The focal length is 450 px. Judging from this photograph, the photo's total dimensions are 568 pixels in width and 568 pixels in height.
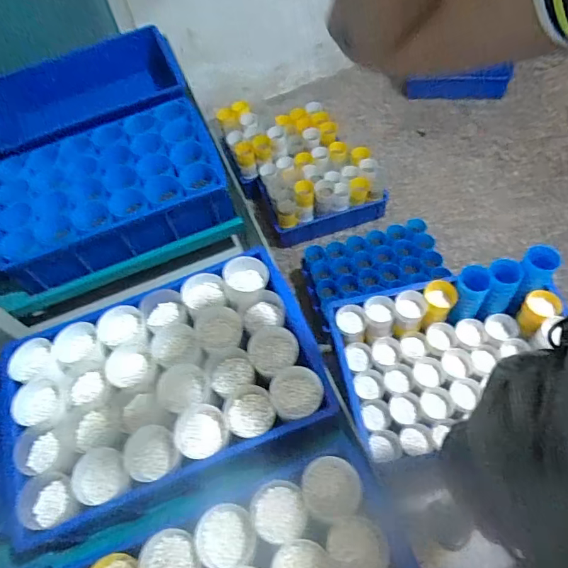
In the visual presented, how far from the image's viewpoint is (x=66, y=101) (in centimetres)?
102.7

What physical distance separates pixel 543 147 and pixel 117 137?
1.492m

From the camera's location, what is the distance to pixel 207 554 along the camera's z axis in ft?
1.594

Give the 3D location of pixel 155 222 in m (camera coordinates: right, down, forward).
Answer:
(-0.218, -0.105, 0.758)

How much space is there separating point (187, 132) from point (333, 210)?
0.713 meters

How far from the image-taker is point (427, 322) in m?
0.949

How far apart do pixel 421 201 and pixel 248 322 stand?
112.3cm

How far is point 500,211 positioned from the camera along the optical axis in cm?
150.5

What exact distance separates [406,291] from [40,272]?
0.696 m

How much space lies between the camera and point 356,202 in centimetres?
143.9

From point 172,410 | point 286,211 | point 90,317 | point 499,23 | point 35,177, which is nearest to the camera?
point 499,23

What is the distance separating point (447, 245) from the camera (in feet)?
4.791

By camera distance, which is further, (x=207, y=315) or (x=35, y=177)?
(x=35, y=177)

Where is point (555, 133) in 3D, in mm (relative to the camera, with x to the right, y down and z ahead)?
(985, -545, 1632)

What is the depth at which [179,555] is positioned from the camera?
48.9 centimetres

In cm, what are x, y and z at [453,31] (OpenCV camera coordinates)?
(9.7, -14.4, 25.6)

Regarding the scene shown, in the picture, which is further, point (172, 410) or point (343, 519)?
point (172, 410)

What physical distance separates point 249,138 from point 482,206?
32.61 inches

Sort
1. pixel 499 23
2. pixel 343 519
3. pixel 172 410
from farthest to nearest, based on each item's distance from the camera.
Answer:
1. pixel 172 410
2. pixel 343 519
3. pixel 499 23

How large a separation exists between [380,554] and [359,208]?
1.138m

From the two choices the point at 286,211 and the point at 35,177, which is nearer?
the point at 35,177

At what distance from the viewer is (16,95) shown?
3.258ft

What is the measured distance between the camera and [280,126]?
1516mm
